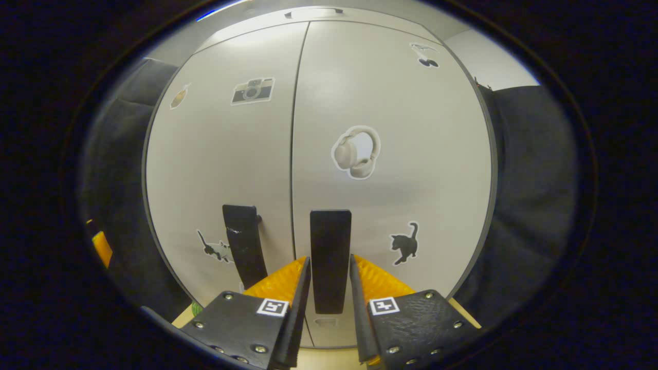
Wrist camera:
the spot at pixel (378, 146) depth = 13.8 cm
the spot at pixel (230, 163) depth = 13.6 cm
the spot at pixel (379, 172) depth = 14.0 cm
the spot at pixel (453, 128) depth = 13.7 cm
